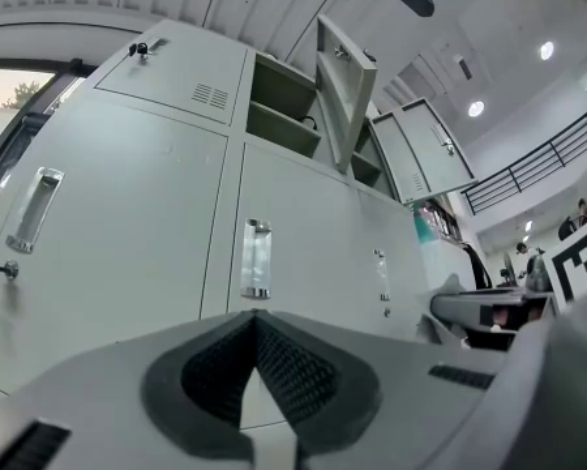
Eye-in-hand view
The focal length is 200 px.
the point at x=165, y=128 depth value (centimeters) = 23.1
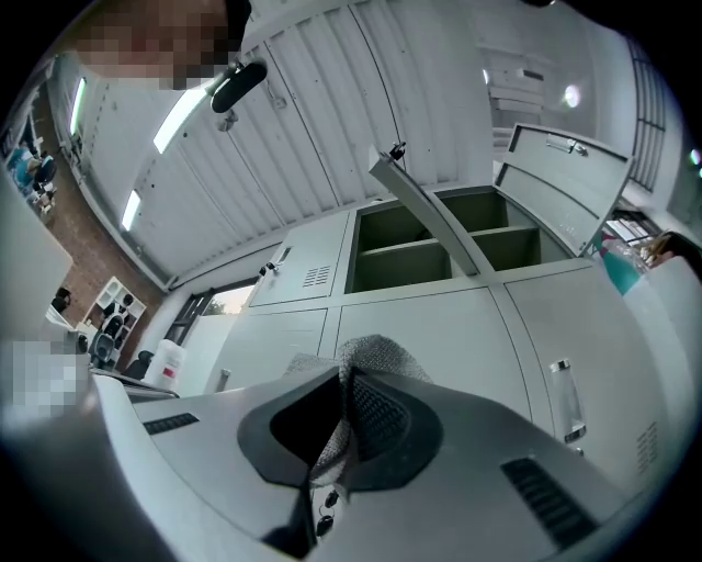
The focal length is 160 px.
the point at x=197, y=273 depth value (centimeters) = 242.4
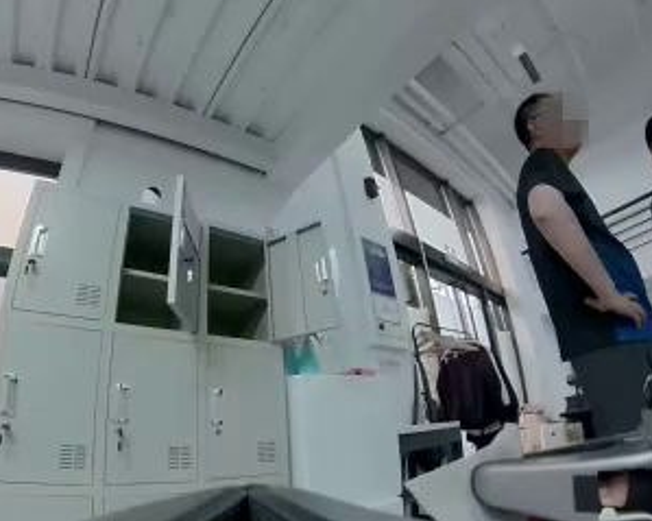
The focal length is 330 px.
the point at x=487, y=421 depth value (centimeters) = 245.4
